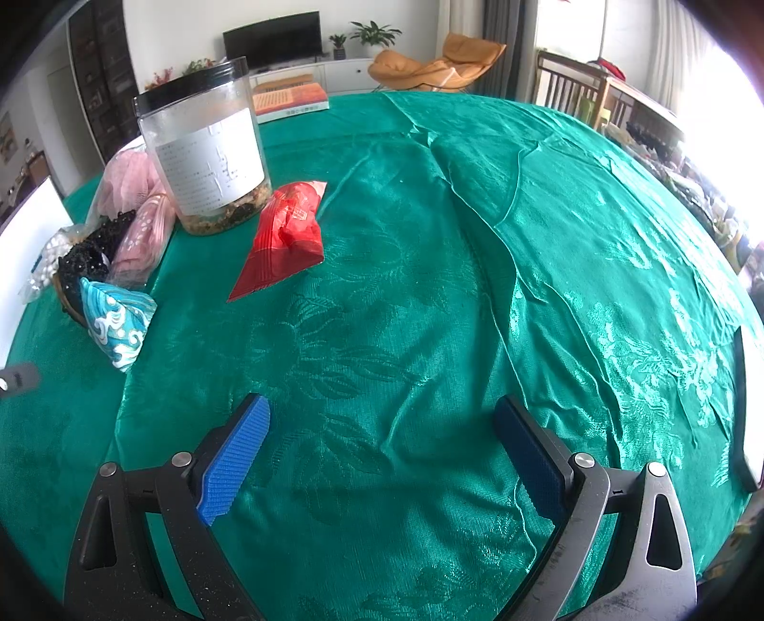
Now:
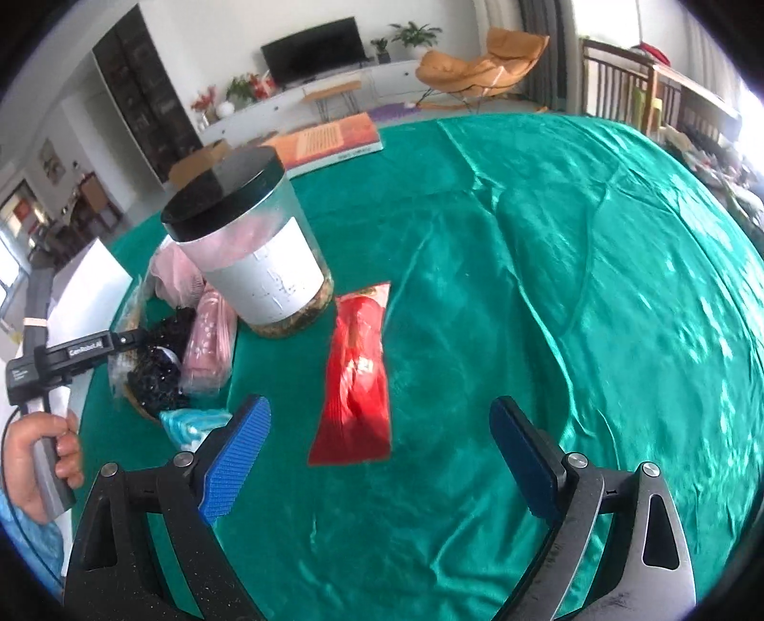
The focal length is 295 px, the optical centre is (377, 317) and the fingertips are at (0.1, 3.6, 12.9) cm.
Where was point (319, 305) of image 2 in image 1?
[256, 203]
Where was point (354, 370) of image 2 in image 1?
[288, 213]
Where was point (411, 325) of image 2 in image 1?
[346, 213]
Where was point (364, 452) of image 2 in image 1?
[292, 269]
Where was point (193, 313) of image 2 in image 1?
[133, 216]
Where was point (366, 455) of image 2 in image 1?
[295, 270]
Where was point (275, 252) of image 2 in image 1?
[226, 133]
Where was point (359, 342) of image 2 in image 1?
[295, 199]
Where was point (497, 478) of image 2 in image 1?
[448, 335]
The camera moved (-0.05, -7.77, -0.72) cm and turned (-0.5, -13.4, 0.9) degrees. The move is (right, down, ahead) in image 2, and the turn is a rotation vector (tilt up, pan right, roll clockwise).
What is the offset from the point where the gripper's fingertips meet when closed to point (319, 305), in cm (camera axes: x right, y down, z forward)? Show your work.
Same point in image 1: (256, 203)
Lens distortion: too large to triangulate
Depth by eye ≈ 21.6 cm
Right of the camera = (x - centre x) * depth / focal length = (319 - 377) * 21.6 / 295 = -4.2 cm
Down from the camera = (y - centre y) * depth / focal length = (305 - 317) * 21.6 / 295 = -0.9 cm
Offset = (right, down, depth) - fingertips = (-4.2, -0.9, 21.6) - (0.1, 3.6, 12.9) = (-4.3, -4.5, 8.7) cm
If I closed now, would that point be between the fingertips? no
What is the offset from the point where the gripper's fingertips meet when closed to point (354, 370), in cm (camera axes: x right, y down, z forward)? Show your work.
Same point in image 1: (288, 213)
Lens distortion: small
Corrected for the turn = (288, 213) rotated by (0.5, 13.4, -0.9) degrees = (358, 215)
Disparity in y = 215 - 370 = -155 px
Pixels from centre = 215 - 317 = -102 px
Depth = (focal length * move down - pixels from centre * move ahead) / disparity = (295 * (-7.77) - (-102) * (-0.72)) / (-155) = (-2292.15 - 73.44) / (-155) = -2365.59 / (-155) = 15.3 cm
Right of the camera = (x - centre x) * depth / focal length = (354 - 377) * 15.3 / 295 = -1.2 cm
Down from the camera = (y - centre y) * depth / focal length = (370 - 317) * 15.3 / 295 = 2.7 cm
Offset = (right, down, depth) - fingertips = (-1.2, 2.7, 15.3) - (0.1, 3.6, 12.9) = (-1.3, -0.9, 2.4) cm
If I closed now, would that point be between the fingertips? no
